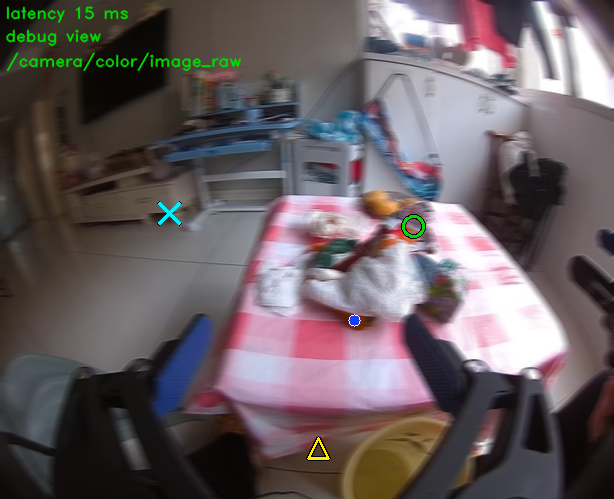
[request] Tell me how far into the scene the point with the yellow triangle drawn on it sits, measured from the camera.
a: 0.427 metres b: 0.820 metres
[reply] a
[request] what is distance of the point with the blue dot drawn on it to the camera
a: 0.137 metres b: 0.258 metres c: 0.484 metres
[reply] b
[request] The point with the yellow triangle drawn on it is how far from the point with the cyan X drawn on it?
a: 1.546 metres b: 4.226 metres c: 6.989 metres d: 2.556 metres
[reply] a
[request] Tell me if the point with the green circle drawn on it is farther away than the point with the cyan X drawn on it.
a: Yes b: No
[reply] b
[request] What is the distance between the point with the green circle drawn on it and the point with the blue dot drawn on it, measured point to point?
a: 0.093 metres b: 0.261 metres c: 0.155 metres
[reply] c
